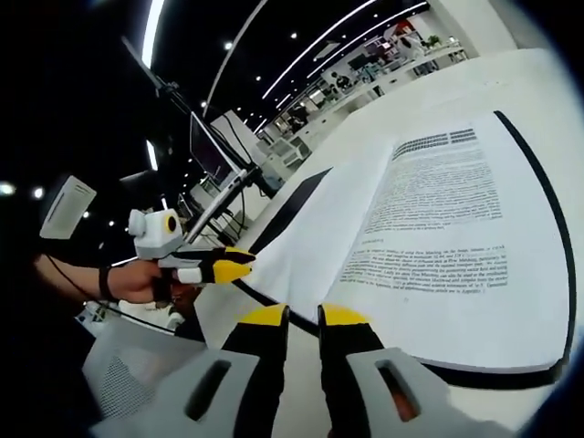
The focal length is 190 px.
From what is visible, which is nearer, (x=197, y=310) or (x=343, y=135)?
(x=197, y=310)

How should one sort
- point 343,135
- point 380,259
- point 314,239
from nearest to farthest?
point 380,259 → point 314,239 → point 343,135

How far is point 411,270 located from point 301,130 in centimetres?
326.2

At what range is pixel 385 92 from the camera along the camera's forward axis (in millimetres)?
1689

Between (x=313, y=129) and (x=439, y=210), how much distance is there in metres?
2.769

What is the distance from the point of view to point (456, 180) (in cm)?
12.9

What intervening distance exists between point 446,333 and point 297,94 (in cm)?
607.9

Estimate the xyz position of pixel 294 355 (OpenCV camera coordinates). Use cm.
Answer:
(-0.4, 11.1, 13.5)

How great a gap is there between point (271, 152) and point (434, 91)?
11.011 feet

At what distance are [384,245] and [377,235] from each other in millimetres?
16

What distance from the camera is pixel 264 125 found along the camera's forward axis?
4.995 m

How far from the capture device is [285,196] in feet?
1.760

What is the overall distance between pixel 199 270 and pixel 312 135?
2.761 m

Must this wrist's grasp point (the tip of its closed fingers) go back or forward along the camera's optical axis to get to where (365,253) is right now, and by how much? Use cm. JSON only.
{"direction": "forward", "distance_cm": 3.4}

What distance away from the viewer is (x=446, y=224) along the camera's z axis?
11.3 centimetres

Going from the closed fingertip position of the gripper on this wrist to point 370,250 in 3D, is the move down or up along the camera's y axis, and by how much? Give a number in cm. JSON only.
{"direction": "up", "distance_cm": 3.9}

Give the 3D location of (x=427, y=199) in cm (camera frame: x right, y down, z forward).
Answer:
(11.5, -2.2, 14.5)

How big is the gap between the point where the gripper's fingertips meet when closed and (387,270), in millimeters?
67

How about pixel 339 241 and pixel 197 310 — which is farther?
pixel 197 310

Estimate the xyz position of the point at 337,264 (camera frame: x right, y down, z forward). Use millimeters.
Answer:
(35, 38, 176)

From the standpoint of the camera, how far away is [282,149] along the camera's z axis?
10.470ft

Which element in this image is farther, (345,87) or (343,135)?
(345,87)

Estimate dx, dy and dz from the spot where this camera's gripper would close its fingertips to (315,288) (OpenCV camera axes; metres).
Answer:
(0.011, -0.002, 0.046)

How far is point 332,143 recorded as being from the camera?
63.9 cm

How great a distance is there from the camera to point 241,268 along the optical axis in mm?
248

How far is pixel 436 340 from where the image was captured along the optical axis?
66mm

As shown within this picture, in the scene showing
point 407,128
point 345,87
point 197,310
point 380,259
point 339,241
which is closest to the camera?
point 380,259
